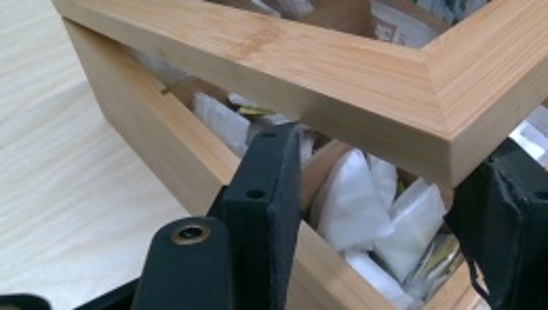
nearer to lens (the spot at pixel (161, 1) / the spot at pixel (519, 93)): the spot at pixel (519, 93)
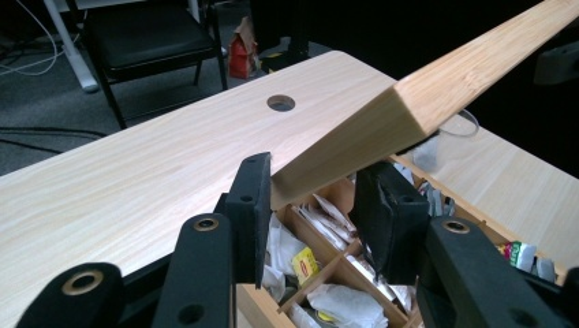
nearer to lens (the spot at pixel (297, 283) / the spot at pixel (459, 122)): the spot at pixel (297, 283)
